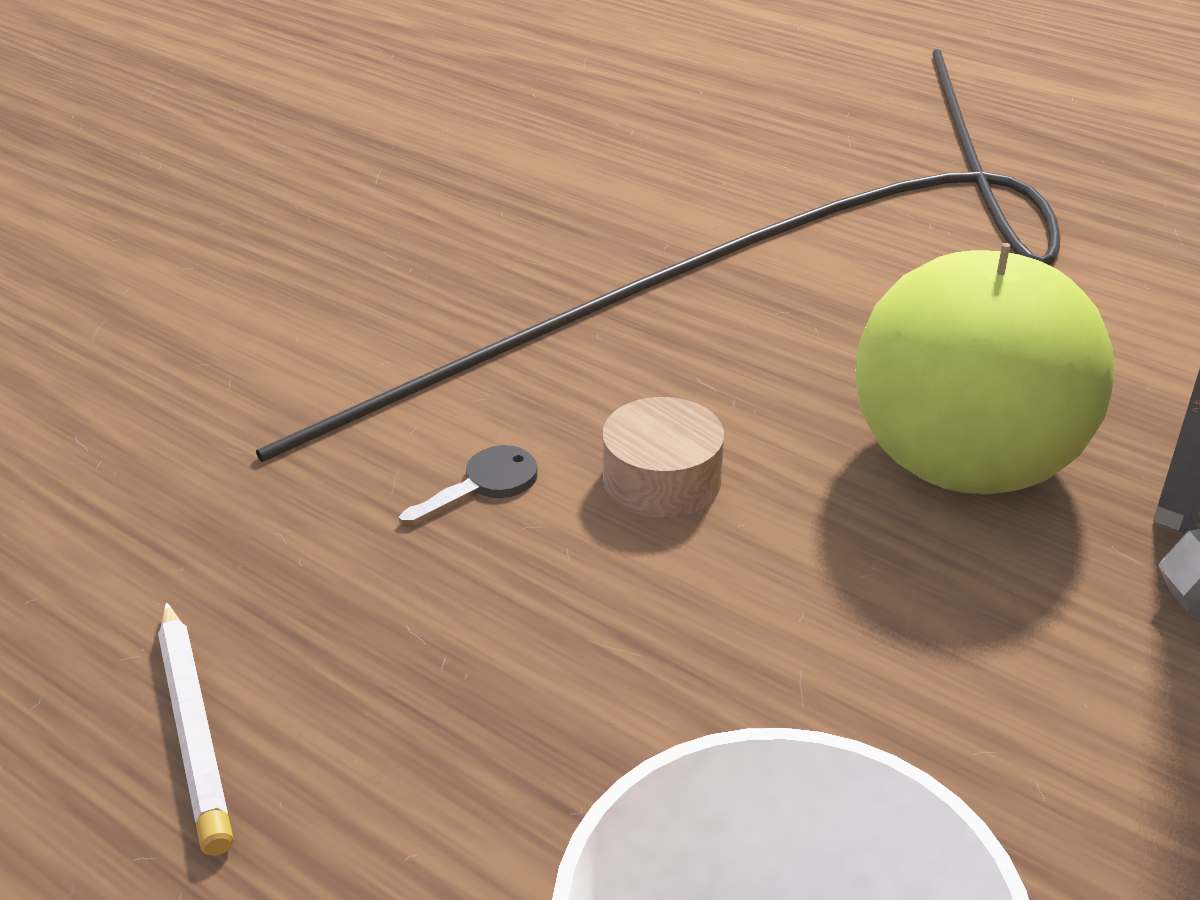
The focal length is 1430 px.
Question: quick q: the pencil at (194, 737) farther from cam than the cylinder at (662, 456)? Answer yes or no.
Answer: No.

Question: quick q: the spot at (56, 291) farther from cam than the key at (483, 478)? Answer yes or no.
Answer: Yes.

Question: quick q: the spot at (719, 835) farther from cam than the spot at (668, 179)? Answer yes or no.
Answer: No.

